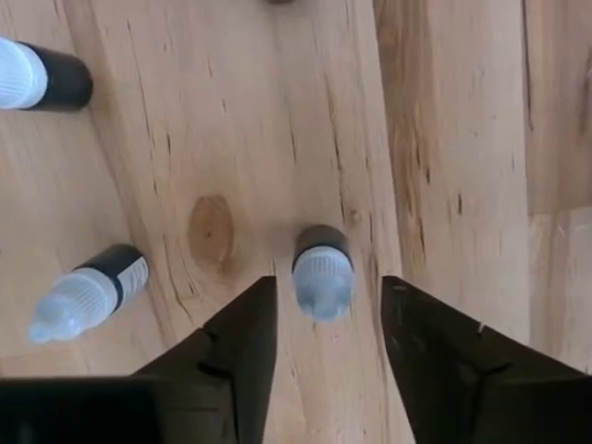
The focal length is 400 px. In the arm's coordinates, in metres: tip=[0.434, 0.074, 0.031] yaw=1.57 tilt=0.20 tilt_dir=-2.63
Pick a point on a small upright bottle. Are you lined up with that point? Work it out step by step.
Small upright bottle: pixel (323, 271)
Where the gripper would land: (333, 291)
Offset right in the image ≈ -0.002 m
Offset up in the image ≈ 0.007 m
Image right, in the arm's axes = (cos(yaw), sin(yaw)) = (cos(1.57), sin(1.57)) = (0.001, 1.000)
Image up, in the arm's axes = (-sin(yaw), cos(yaw)) = (-1.000, 0.001)
Move = offset right × image right + offset up × image up = -0.002 × (0.001, 1.000) + 0.007 × (-1.000, 0.001) = (-0.007, -0.002) m
New position = tip + move = (0.434, 0.074) + (-0.007, -0.002) = (0.427, 0.072) m
Length of the move = √((-0.007)² + (-0.002)²) = 0.007 m
Lined up (within 0.02 m)? 0.007 < 0.02, so yes
